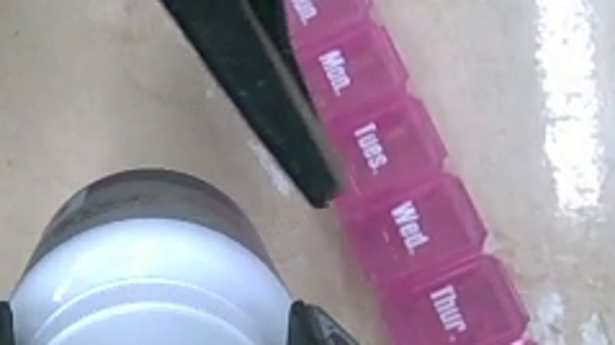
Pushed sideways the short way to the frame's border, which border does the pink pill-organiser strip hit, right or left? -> right
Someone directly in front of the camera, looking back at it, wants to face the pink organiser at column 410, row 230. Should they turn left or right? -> left
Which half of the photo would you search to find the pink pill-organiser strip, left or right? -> right
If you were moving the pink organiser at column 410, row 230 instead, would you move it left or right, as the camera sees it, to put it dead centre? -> left
